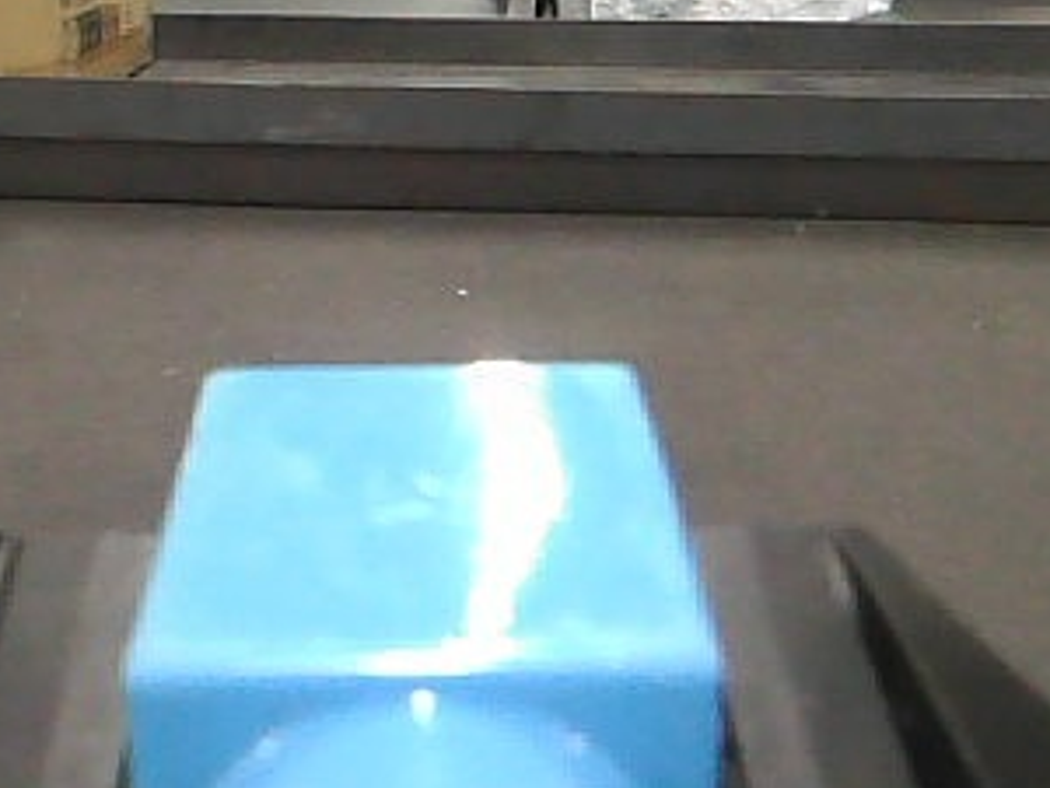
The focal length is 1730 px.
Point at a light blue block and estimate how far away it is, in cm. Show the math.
Location: (425, 667)
Edges: (131, 723), (719, 723)
Apparent size = 719 − 131 = 588 px
Physical size ≈ 2.8 cm
Depth = focal length × physical size / apparent size = 1730 × 2.8 / 588 = 8.2 cm
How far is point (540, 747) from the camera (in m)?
0.08
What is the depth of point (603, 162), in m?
0.97
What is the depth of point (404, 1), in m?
1.71
